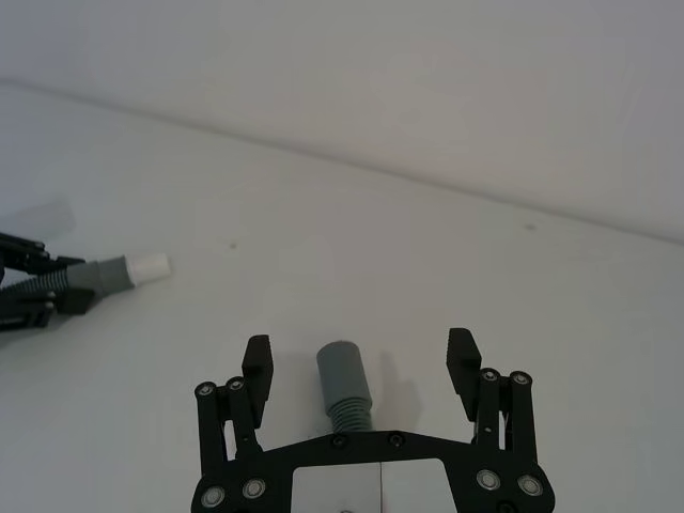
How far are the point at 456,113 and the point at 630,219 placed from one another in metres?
0.195

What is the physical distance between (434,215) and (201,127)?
0.262 metres

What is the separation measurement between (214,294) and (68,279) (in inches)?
3.74

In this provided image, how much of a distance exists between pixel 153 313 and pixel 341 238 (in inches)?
5.93

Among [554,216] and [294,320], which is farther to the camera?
[554,216]

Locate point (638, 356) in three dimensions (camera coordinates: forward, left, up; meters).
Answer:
(0.294, -0.208, -0.071)

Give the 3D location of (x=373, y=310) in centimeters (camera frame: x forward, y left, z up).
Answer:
(30.2, -2.1, -3.9)

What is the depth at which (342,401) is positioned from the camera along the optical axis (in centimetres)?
22.2

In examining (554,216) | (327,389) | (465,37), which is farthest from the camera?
(554,216)

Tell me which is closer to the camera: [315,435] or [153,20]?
[315,435]

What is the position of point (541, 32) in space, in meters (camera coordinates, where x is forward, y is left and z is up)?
(0.311, -0.147, 0.168)

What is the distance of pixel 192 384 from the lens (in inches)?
10.16

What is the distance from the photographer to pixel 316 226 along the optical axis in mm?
351

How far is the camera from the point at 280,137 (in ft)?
1.431

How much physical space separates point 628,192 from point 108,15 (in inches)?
20.19

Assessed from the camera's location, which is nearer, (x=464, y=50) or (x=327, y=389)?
(x=327, y=389)

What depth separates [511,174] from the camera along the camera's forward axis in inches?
15.75

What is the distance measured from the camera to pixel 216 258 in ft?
1.057

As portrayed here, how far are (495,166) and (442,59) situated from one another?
11.3 centimetres

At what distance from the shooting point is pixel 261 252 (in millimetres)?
329

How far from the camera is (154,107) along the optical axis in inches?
17.80

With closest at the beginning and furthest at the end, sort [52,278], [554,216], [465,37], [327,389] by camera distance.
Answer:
[327,389]
[52,278]
[465,37]
[554,216]

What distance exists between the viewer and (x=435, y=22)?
32.4 centimetres
